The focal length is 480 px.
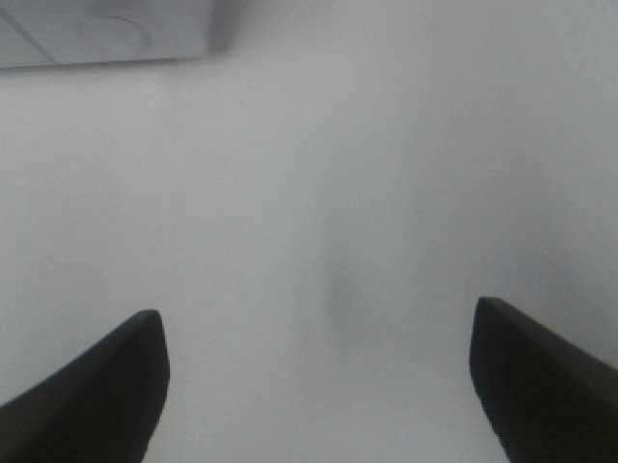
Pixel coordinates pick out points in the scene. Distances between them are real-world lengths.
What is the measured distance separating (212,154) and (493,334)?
224 mm

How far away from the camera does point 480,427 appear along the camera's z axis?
10.7 cm

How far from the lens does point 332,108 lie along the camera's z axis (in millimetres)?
301

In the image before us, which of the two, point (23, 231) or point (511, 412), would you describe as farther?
point (23, 231)

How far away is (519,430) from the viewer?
9.6cm

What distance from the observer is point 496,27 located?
312 millimetres

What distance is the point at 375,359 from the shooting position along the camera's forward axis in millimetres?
270

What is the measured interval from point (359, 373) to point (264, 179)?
12.5 cm

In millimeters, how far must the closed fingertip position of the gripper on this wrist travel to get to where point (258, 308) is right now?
160

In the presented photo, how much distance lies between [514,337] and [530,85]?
0.246 metres

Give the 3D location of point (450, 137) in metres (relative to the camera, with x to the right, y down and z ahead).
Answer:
(0.086, -0.047, 0.296)

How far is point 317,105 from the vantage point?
0.301m

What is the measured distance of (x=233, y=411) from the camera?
0.868ft

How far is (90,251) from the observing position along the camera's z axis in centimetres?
28.2

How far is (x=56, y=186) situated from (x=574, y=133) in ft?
1.027

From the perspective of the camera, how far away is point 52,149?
296 mm

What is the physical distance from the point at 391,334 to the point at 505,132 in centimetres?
14.1

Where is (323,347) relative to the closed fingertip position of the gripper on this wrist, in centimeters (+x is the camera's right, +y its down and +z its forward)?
(0.7, 4.3, 15.1)

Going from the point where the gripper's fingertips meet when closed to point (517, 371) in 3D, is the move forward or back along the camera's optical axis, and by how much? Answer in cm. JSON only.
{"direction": "back", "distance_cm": 2.8}

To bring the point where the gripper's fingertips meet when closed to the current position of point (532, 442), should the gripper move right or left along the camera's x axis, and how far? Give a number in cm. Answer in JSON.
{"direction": "right", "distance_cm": 4.2}

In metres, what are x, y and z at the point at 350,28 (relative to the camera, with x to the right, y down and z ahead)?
(0.026, -0.120, 0.312)

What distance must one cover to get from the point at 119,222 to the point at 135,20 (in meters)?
0.113

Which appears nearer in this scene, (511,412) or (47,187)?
(511,412)

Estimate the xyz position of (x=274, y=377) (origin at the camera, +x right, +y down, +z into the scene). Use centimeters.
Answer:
(-1.9, 9.0, 26.8)
